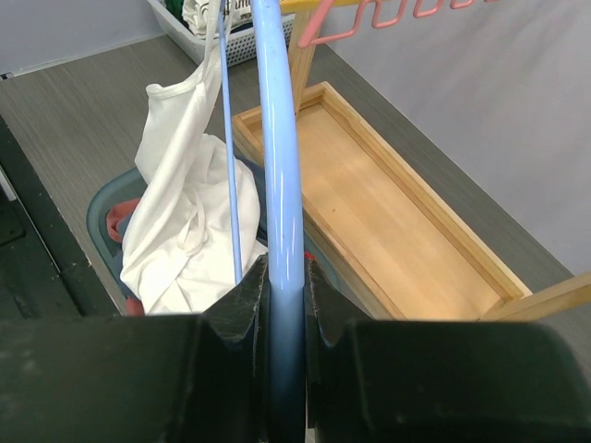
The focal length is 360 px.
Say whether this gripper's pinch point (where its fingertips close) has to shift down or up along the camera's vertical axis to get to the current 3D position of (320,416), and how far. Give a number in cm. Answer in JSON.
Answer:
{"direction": "down", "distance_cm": 1.9}

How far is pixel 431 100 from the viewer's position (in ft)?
2.493

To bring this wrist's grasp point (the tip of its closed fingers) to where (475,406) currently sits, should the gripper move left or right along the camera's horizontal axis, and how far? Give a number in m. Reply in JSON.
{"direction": "right", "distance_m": 0.017}

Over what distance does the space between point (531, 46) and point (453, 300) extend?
43.2 centimetres

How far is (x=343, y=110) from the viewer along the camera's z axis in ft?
2.440

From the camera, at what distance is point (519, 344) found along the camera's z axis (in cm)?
3.2

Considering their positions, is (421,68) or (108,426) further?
(421,68)

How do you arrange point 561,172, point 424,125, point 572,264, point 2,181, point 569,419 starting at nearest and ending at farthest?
1. point 569,419
2. point 2,181
3. point 561,172
4. point 572,264
5. point 424,125

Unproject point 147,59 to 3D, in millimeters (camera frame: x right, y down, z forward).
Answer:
(-320, -345, 767)

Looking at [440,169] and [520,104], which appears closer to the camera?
[520,104]

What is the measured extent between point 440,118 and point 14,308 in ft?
2.680

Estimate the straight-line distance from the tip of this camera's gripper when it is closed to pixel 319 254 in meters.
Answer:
0.468

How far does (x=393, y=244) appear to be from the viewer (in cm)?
65.1

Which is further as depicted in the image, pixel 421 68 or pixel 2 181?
pixel 421 68

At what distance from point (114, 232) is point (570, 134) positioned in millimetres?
720

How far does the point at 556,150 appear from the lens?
2.023 feet

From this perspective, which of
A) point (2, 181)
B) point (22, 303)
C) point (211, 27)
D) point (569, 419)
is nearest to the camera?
point (569, 419)

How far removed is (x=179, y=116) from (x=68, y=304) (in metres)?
0.350

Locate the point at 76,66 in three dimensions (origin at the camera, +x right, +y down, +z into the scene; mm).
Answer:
(-444, -310, 720)

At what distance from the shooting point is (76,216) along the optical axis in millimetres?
573

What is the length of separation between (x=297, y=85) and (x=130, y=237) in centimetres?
41.2

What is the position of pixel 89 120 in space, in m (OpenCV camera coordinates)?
(-0.385, -0.186, 0.664)

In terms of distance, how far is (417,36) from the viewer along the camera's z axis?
0.715 meters

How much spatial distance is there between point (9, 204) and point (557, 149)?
0.902 meters

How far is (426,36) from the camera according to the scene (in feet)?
2.299

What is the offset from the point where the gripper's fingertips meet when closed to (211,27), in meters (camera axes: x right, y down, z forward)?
(-0.061, -0.163, 0.119)

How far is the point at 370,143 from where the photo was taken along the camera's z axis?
2.379 ft
